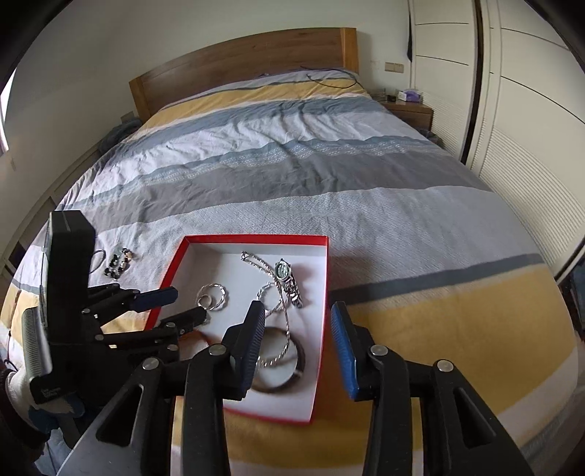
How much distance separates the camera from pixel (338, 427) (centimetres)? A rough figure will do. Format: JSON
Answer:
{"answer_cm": 16}
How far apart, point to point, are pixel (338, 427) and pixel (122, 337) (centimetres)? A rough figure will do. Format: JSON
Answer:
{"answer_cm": 19}
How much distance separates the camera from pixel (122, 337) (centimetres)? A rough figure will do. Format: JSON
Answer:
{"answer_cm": 11}
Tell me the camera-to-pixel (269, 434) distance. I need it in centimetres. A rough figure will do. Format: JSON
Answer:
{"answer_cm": 16}
